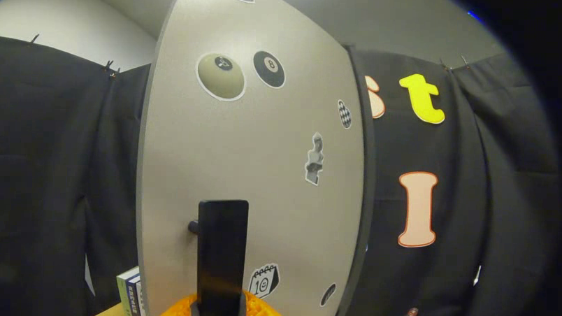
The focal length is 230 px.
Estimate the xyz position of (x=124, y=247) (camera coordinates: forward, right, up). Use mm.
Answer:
(681, -608, -386)

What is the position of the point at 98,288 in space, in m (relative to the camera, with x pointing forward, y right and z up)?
(0.616, -0.805, -0.648)

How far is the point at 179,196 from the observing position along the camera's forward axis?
0.419 ft

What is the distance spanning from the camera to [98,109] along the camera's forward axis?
78.3 cm

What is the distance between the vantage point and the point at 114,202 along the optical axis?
715mm

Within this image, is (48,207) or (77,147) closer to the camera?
(48,207)

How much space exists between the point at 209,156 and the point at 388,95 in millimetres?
856

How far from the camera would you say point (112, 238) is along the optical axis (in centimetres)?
68.0

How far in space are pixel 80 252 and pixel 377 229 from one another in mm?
1172

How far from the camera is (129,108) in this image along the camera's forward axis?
0.814 m

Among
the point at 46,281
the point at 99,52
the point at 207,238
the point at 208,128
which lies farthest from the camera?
the point at 99,52

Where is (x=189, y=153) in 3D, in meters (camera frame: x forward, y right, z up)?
(0.136, -0.057, 0.005)

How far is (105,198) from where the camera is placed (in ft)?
2.337

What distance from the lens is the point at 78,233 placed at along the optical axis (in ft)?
2.027

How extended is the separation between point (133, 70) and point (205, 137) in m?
1.065

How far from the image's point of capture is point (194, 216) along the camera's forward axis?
0.133 meters

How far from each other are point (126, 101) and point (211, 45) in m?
0.922

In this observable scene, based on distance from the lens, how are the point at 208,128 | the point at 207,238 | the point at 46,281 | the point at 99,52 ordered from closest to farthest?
the point at 207,238, the point at 208,128, the point at 46,281, the point at 99,52

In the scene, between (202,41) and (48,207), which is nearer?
(202,41)

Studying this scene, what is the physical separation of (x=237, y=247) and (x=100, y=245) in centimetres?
96.5

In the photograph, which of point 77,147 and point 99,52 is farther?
point 99,52

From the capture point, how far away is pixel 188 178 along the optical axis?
13.4cm

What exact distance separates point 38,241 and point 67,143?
18.62 inches
